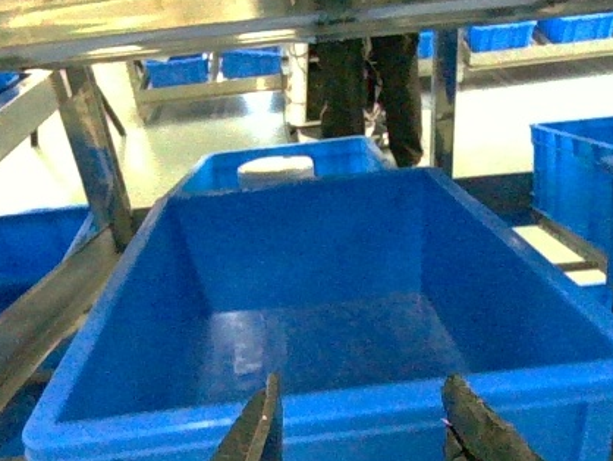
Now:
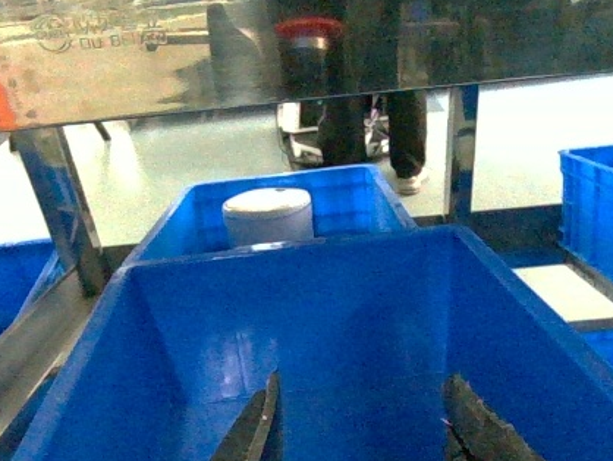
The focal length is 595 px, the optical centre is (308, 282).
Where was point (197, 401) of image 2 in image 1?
[218, 313]
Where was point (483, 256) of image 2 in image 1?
[450, 189]
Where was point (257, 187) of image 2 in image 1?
[267, 155]
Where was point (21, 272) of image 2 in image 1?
[59, 234]
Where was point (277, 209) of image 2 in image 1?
[285, 169]
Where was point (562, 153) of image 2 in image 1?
[532, 126]
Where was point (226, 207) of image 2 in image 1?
[241, 170]
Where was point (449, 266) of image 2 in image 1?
[422, 200]
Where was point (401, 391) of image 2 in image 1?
[384, 303]
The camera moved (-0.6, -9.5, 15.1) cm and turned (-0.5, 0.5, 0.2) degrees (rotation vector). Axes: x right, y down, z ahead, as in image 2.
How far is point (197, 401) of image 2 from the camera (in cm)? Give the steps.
Match in image 1: (218, 313)
Lens distortion: small
With the camera's turn undone = (218, 313) rotated by (0.5, -0.5, -0.2) degrees = (213, 308)
Disparity in y = 308 - 401 = -93 px
Pixels from centre = 308 - 282 = 26 px
Depth = (focal length * move down - pixels from centre * move ahead) / disparity = (595 * (-9.5) - 26 * 15.1) / (-93) = (-5652.5 - 392.6) / (-93) = -6045.1 / (-93) = 65.0 cm
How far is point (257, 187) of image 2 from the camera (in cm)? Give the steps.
Match in image 1: (267, 155)
Lens distortion: small
With the camera's turn undone = (267, 155) rotated by (0.5, -0.5, -0.2) degrees = (261, 150)
Disparity in y = 150 - 187 = -37 px
Pixels from centre = 150 - 282 = -132 px
Depth = (focal length * move down - pixels from centre * move ahead) / disparity = (595 * (-9.5) - (-132) * 15.1) / (-37) = (-5652.5 - (-1993.2)) / (-37) = -3659.3 / (-37) = 98.9 cm
